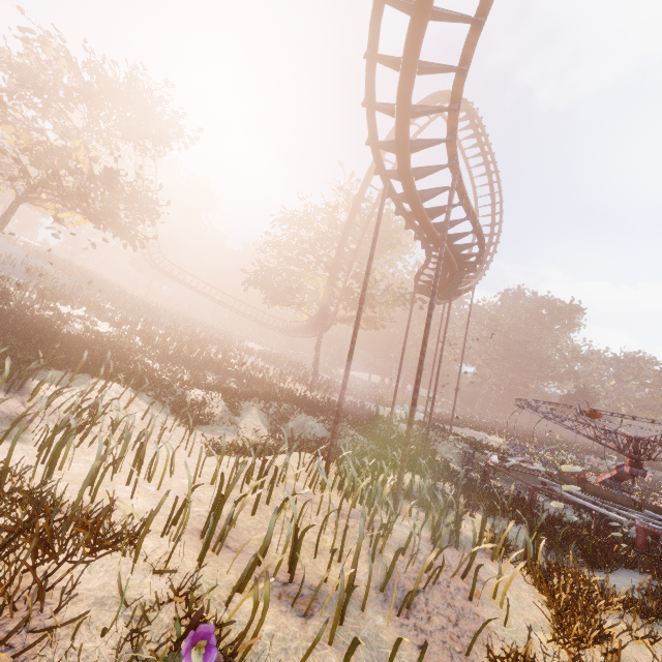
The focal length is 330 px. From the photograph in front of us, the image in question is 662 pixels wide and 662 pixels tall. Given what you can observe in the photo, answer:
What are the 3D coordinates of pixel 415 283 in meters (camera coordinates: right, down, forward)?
(4.60, -2.57, 18.05)

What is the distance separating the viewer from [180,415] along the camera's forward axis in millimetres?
12750

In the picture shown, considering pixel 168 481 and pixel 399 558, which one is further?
pixel 168 481

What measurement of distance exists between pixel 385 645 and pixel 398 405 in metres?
46.8

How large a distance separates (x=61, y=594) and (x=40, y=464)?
487 cm

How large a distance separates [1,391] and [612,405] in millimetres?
85733

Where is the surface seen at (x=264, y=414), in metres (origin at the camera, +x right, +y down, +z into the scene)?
(-3.34, 4.17, 16.59)

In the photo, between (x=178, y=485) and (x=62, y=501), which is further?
(x=178, y=485)

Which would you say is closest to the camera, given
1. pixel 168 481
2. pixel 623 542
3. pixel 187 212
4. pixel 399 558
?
pixel 399 558

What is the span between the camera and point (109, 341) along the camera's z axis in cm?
1798

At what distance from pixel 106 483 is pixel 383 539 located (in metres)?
5.13

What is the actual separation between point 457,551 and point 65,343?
54.5ft

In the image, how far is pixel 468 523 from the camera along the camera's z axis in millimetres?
9875

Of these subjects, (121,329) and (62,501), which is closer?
(62,501)

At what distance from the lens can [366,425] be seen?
65.2 ft

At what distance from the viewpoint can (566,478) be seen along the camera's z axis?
14.6 m

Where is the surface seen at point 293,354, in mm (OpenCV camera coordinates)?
(-7058, 4351, 61875)

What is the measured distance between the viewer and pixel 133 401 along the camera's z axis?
12078 mm

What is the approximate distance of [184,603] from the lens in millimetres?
3529

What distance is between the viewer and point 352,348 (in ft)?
32.2

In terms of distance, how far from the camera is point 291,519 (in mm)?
6328

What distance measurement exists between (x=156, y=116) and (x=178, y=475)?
842 inches

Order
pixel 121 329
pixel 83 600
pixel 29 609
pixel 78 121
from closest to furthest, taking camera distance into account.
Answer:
pixel 29 609 → pixel 83 600 → pixel 121 329 → pixel 78 121
